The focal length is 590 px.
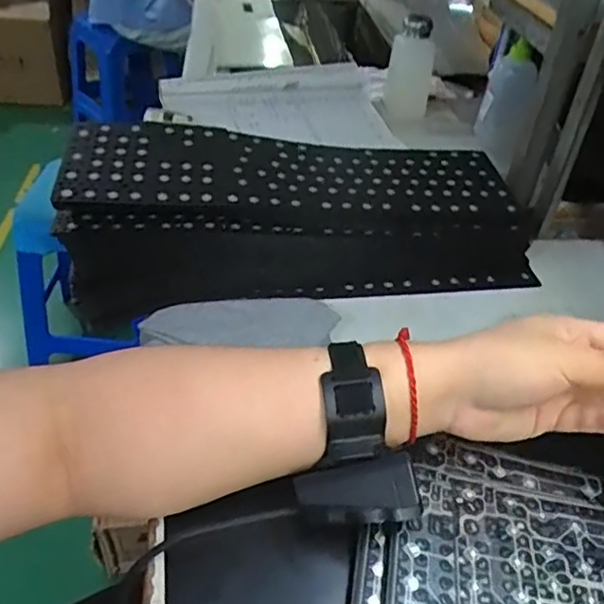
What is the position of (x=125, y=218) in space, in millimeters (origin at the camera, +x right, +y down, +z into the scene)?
(-161, -76, 536)

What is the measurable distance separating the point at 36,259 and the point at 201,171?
90.3cm

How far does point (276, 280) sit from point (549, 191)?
1.002ft

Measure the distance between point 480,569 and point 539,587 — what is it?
32 millimetres

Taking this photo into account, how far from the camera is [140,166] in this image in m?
0.563

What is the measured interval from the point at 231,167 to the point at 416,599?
1.358ft

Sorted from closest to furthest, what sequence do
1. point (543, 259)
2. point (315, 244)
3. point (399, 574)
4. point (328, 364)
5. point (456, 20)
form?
point (399, 574) < point (328, 364) < point (315, 244) < point (543, 259) < point (456, 20)

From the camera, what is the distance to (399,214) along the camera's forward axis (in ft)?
1.903

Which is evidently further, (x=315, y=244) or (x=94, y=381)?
(x=315, y=244)

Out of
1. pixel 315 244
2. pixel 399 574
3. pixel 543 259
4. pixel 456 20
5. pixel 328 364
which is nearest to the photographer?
pixel 399 574

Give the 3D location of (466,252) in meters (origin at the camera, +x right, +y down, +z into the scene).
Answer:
(0.162, -0.049, 0.581)

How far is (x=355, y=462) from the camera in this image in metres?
0.346

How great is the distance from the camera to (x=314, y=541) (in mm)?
355

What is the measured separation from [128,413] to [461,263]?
0.369 metres

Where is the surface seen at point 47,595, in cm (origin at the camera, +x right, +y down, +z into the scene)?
(-25.9, 29.9, 60.0)

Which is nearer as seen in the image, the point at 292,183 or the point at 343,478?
the point at 343,478

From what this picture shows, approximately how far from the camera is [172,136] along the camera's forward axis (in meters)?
0.614

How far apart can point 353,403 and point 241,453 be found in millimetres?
72

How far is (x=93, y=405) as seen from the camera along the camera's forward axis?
0.331 metres

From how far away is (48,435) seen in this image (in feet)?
1.061

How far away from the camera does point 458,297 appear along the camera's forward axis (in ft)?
1.868

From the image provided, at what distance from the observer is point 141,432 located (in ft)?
1.104

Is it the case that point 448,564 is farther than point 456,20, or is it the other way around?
point 456,20
